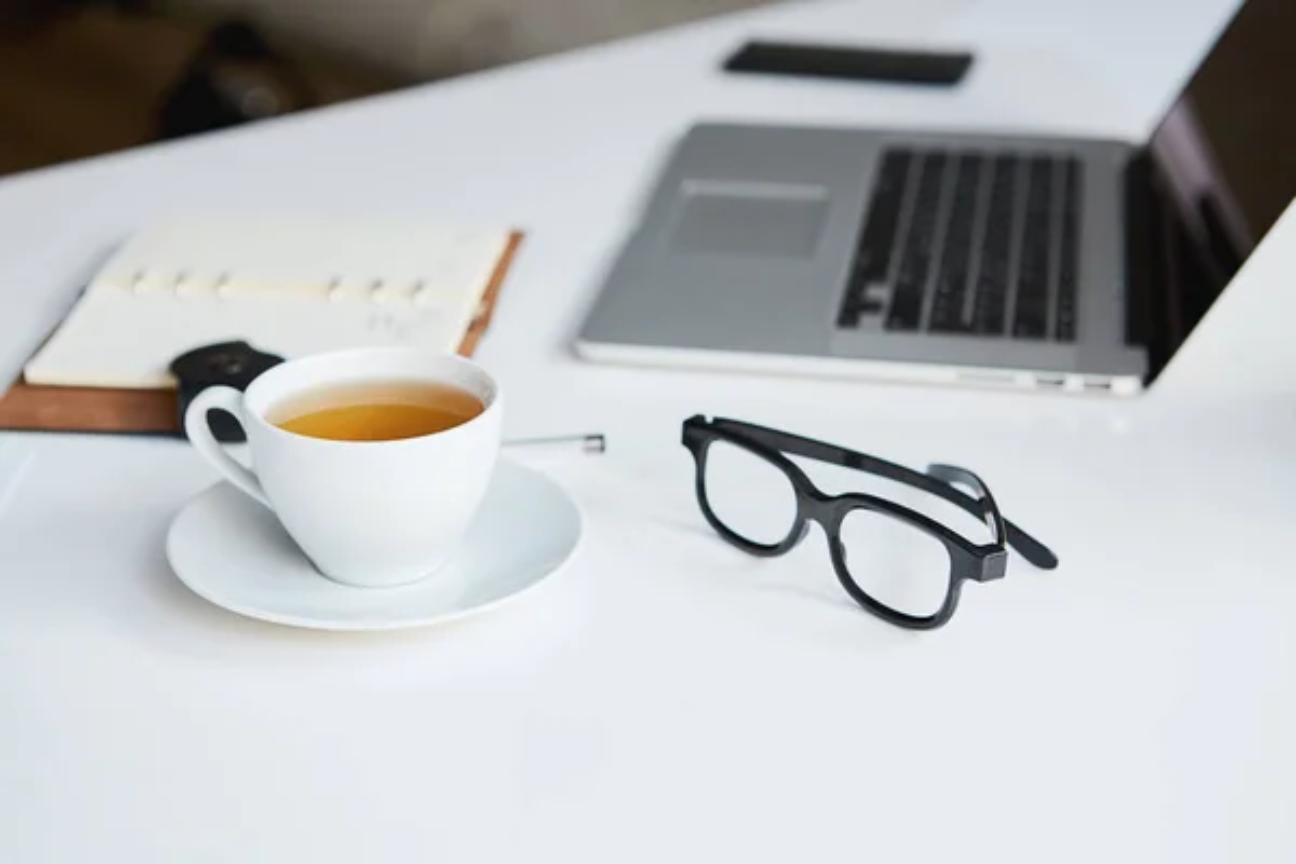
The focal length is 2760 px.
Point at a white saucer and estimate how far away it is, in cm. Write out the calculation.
Pixel: (301, 595)
Edges: (176, 573), (573, 547)
Size in the image = sqrt((573 - 176)^2 + (573 - 547)^2) = 398 px
Real size ≈ 14.9 cm
Depth = focal length * real size / size in the image = 2760 * 14.9 / 398 = 103.3 cm
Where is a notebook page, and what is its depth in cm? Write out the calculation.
Pixel: (266, 294)
Edges: (29, 363), (500, 255)
Size in the image = sqrt((500 - 29)^2 + (363 - 255)^2) = 483 px
Real size ≈ 21.7 cm
Depth = focal length * real size / size in the image = 2760 * 21.7 / 483 = 124.0 cm
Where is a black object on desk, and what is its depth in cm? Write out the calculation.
Pixel: (852, 63)
Edges: (731, 57), (968, 68)
Size in the image = sqrt((968 - 731)^2 + (68 - 57)^2) = 237 px
Real size ≈ 14.0 cm
Depth = focal length * real size / size in the image = 2760 * 14.0 / 237 = 163.0 cm
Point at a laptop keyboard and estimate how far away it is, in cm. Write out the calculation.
Pixel: (968, 245)
Edges: (854, 260), (1076, 234)
Size in the image = sqrt((1076 - 854)^2 + (260 - 234)^2) = 224 px
Real size ≈ 10.7 cm
Depth = focal length * real size / size in the image = 2760 * 10.7 / 224 = 131.8 cm
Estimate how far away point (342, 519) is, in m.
0.997
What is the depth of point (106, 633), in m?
1.014
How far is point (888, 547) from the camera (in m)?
1.065
